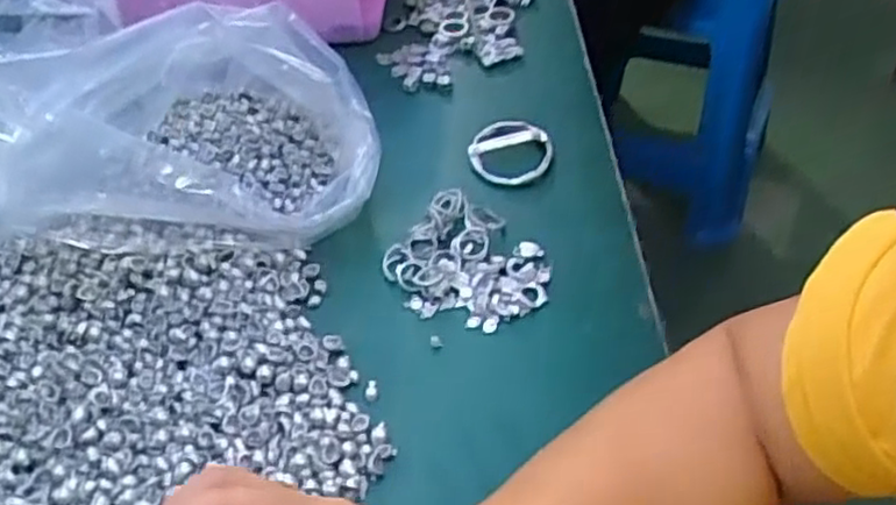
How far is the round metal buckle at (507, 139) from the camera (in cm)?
57.2
